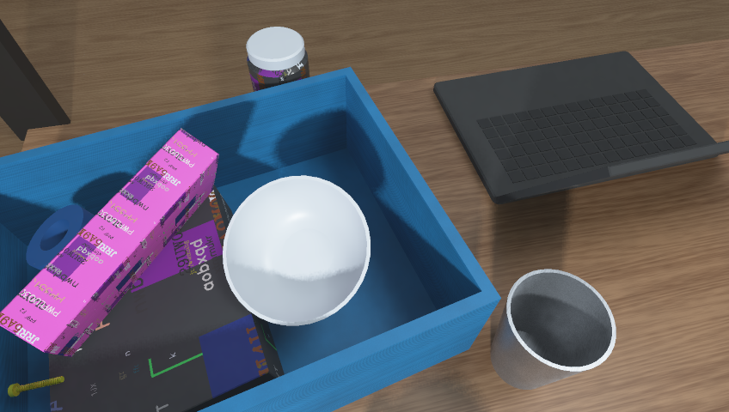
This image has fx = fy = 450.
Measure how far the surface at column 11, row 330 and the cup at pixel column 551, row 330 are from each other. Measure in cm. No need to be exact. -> 42
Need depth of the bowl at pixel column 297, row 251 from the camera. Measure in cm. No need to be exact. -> 41
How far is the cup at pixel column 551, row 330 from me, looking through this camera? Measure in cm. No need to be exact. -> 43
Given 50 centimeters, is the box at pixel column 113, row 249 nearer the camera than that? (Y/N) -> Y
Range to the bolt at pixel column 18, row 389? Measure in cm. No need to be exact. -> 35
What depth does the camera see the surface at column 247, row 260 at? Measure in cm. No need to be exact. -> 40
